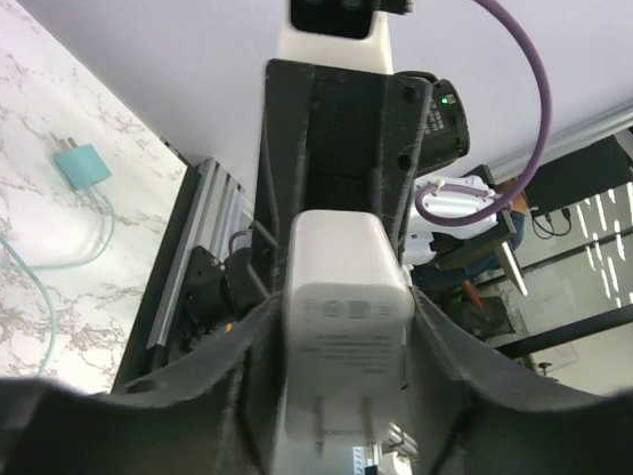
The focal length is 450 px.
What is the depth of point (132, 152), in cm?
61.4
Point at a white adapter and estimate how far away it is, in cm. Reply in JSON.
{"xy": [349, 303], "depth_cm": 11.3}
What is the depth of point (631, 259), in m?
3.900
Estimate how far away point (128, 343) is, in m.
0.494
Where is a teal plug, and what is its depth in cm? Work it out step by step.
Position in the image: (81, 162)
Edges: (67, 177), (99, 155)
Apparent size = √((99 − 67)² + (177 − 155)²) = 39 px
Actual size ≈ 4.2 cm
Distance = focal length × actual size ÷ apparent size = 450 × 4.2 ÷ 39 = 48.5 cm
